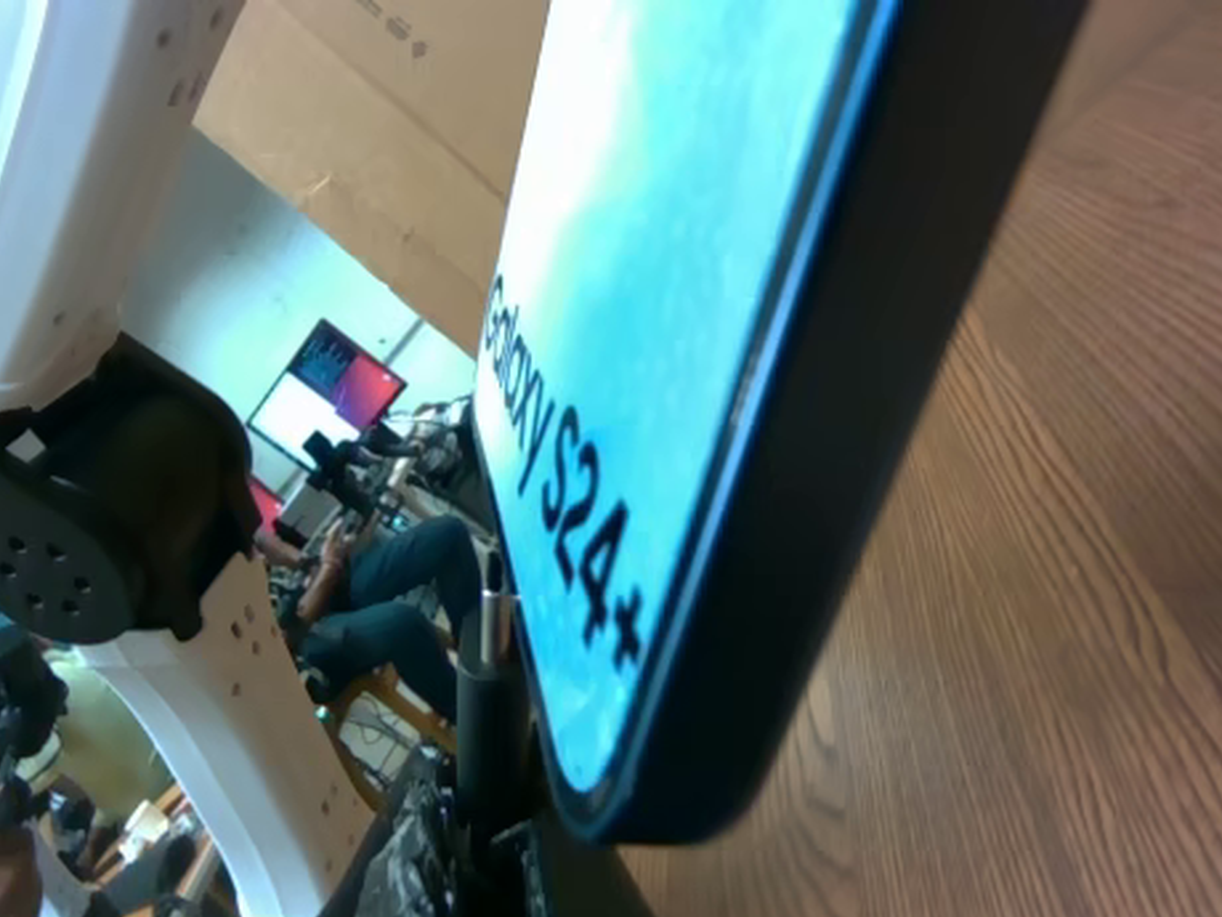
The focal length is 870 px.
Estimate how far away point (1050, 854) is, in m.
0.317
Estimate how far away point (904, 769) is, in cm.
39.6
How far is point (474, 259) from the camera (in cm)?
83.5
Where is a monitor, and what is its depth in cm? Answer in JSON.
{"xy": [336, 389], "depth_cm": 281.6}
